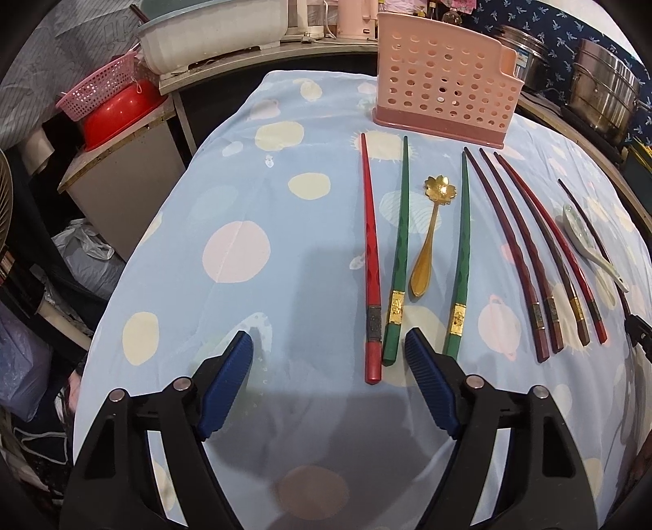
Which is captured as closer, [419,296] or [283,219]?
[419,296]

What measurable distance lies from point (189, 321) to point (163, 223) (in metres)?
0.100

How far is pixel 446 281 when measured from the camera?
5.62 inches

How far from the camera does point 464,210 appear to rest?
0.580ft

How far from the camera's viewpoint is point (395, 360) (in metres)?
0.114

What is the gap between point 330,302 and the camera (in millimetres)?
136

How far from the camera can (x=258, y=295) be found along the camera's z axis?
137mm

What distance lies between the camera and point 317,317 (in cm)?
13.0

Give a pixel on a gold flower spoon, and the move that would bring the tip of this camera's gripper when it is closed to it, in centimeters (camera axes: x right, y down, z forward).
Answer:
(430, 237), offset (7.3, -5.4, 3.4)

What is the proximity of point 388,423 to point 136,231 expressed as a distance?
76.1cm

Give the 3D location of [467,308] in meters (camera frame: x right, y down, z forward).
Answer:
(0.084, 0.026, 0.132)

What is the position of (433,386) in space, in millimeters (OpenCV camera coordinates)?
(38, 44, 77)

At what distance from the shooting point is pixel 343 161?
0.211 meters

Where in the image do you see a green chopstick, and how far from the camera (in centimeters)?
[397, 261], 14.9 centimeters

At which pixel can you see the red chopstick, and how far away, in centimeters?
(372, 277), 14.1 centimeters

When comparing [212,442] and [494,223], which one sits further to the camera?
[494,223]

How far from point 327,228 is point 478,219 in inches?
4.83

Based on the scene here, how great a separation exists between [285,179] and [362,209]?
7.0 centimetres

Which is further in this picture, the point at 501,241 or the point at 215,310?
the point at 501,241

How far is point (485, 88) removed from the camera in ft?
0.627
